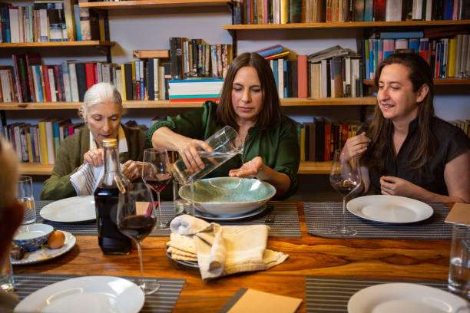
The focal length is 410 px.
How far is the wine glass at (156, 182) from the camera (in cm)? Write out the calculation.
Edges: (158, 149), (158, 226)
Real size ≈ 22.5 cm
Size in pixels = 226 - 149 = 77 px
Distance from the camera = focal length * real size / size in pixels = 410 * 22.5 / 77 = 119.8 cm
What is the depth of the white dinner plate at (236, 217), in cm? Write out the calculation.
Edges: (194, 215), (266, 210)
Real size ≈ 22.0 cm
Size in pixels = sqrt((266 - 194)^2 + (215 - 210)^2) = 72 px
Distance from the camera = focal length * real size / size in pixels = 410 * 22.0 / 72 = 125.3 cm
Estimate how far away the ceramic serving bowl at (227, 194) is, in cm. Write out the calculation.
Edges: (178, 192), (276, 192)
Real size ≈ 34.6 cm
Size in pixels = 276 - 178 = 98 px
Distance from the camera = focal length * real size / size in pixels = 410 * 34.6 / 98 = 144.8 cm
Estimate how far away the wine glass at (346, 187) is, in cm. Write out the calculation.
Edges: (340, 151), (340, 234)
Real size ≈ 24.0 cm
Size in pixels = 234 - 151 = 83 px
Distance from the camera = focal length * real size / size in pixels = 410 * 24.0 / 83 = 118.6 cm
